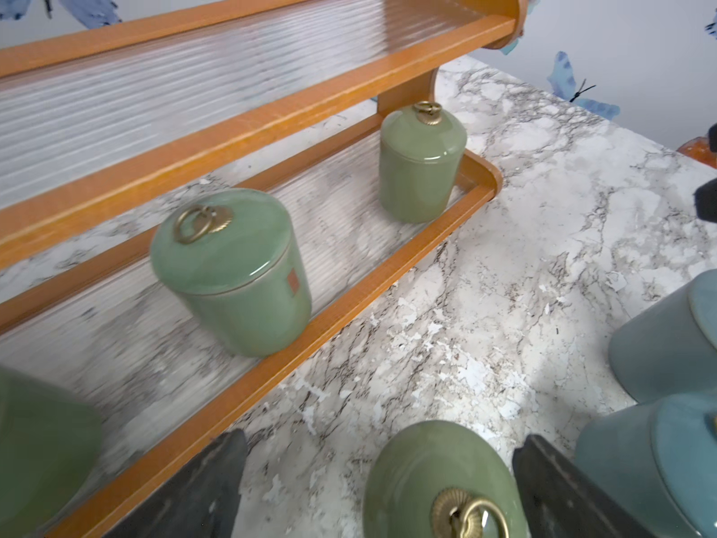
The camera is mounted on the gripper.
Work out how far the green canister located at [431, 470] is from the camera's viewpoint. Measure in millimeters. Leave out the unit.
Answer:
135
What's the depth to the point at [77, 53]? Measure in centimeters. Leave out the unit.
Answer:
18.4
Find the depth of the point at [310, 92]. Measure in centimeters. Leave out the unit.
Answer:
16.8
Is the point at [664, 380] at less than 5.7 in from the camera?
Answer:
No.
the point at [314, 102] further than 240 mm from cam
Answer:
No.
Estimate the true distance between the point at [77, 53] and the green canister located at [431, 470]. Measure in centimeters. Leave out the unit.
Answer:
28.2
